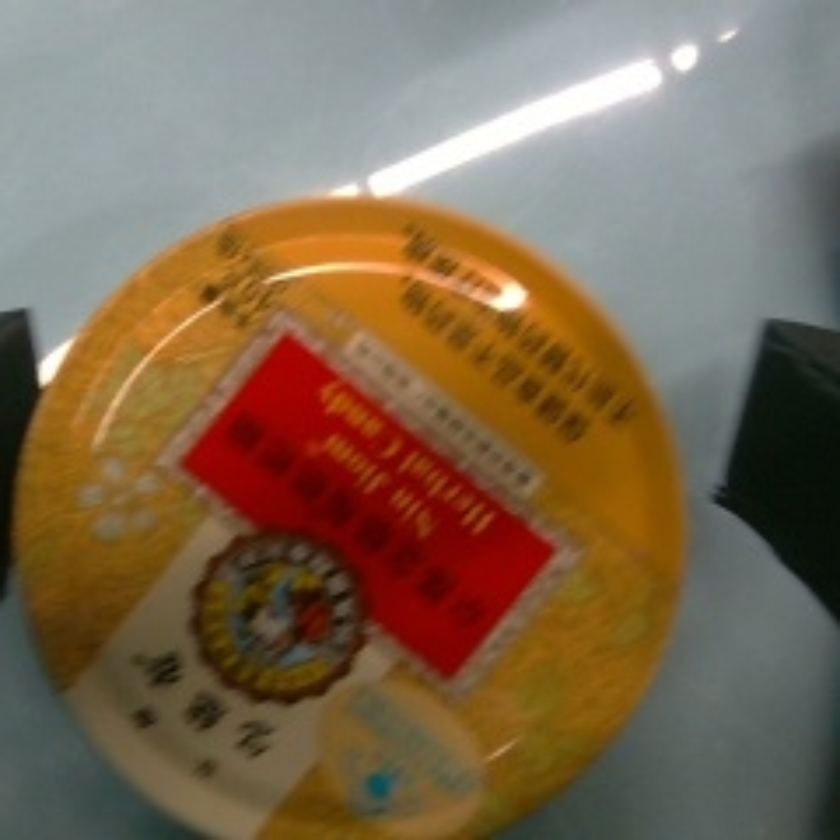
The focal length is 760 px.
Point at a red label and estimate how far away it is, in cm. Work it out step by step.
Location: (306, 456)
Endpoints: (231, 396), (504, 615)
Size in the image = sqrt((504 - 231)^2 + (615 - 396)^2) = 350 px
Real size ≈ 3.7 cm
Depth = focal length * real size / size in the image = 760 * 3.7 / 350 = 8.0 cm
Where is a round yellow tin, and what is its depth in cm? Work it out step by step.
Location: (351, 505)
Endpoints: (15, 518), (684, 518)
Size in the image = 684 - 15 = 669 px
Real size ≈ 6.8 cm
Depth = focal length * real size / size in the image = 760 * 6.8 / 669 = 7.7 cm
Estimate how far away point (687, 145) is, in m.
0.105
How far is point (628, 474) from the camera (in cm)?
8.0
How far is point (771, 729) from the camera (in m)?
0.105
